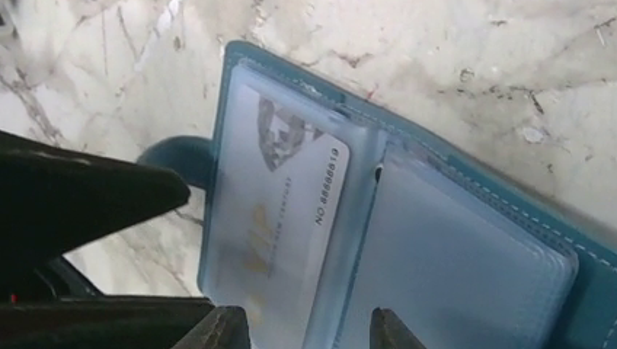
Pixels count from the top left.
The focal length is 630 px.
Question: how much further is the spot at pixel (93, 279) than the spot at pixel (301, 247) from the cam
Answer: 16.0 cm

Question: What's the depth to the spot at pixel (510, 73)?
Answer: 15.1 cm

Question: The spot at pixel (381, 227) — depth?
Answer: 17.2 cm

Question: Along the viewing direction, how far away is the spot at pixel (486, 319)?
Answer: 14.0 cm

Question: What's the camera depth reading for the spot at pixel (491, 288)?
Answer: 13.9 cm

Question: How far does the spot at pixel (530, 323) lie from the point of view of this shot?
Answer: 13.1 cm

